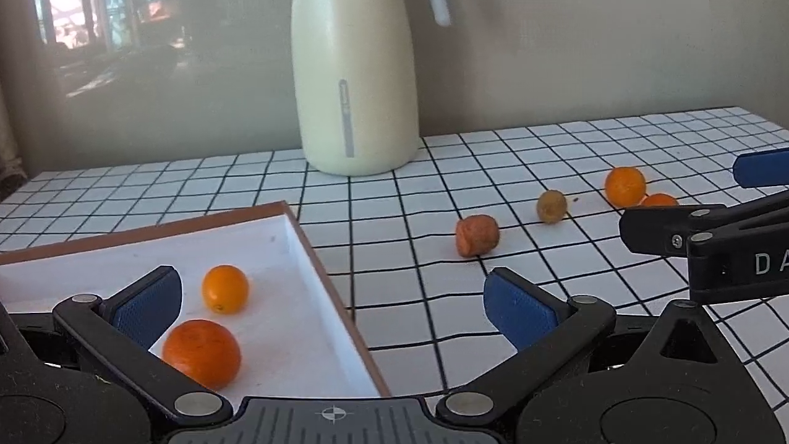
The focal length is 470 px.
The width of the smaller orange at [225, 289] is 3.1 centimeters.
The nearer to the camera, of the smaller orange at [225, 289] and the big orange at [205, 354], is the big orange.
